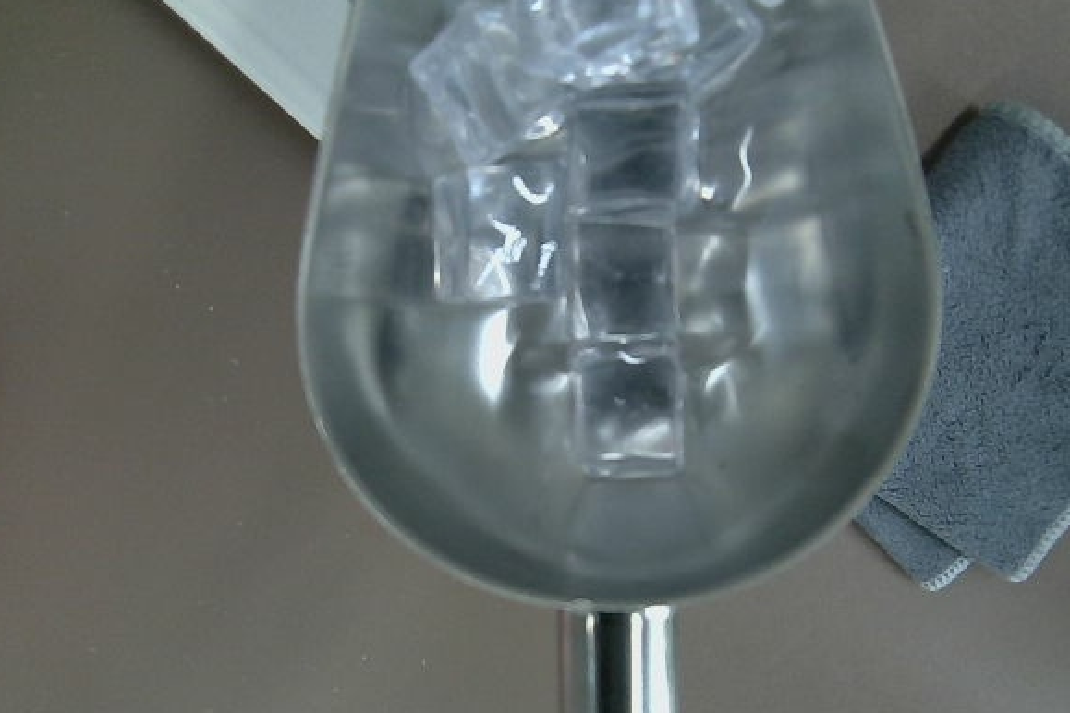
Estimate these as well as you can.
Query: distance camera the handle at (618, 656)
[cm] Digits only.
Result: 8.5
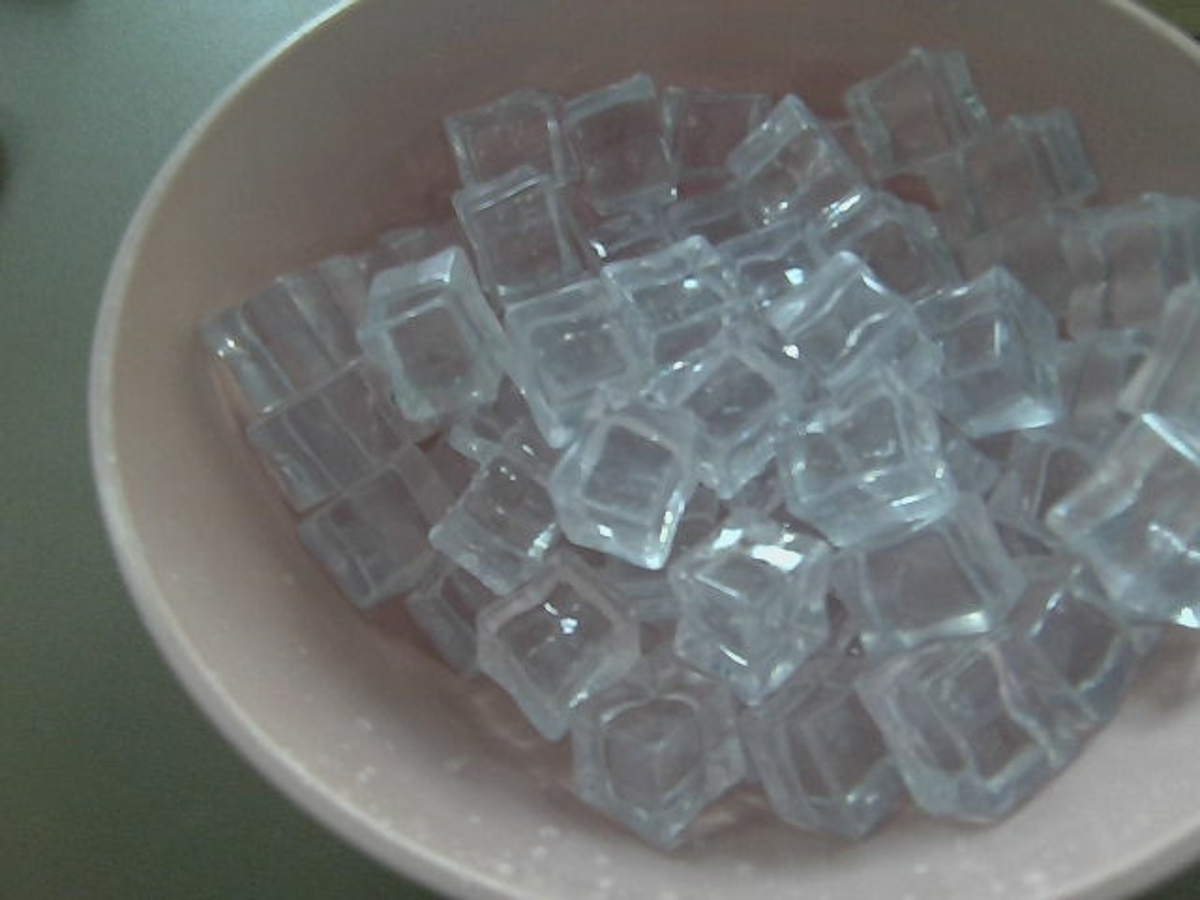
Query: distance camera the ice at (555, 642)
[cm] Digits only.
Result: 17.7
